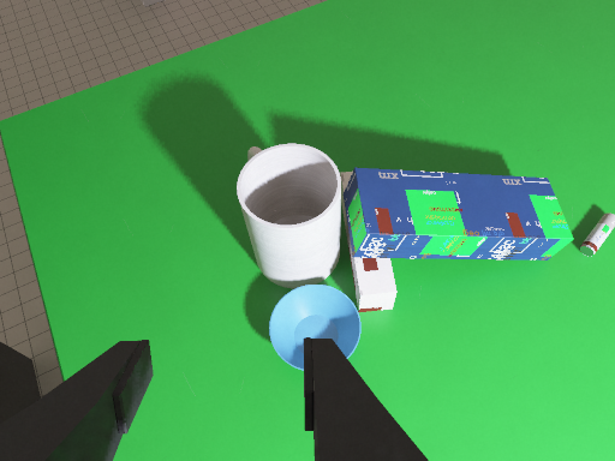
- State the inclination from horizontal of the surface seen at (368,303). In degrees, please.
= 90
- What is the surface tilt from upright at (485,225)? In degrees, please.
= 76
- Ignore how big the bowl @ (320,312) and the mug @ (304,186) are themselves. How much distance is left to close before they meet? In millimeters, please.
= 10
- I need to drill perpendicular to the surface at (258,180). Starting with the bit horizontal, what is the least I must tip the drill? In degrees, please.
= 0
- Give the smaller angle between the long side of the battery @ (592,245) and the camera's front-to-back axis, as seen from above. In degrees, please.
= 47
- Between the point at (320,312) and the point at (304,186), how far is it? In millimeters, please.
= 120
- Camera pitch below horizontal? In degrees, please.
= 59
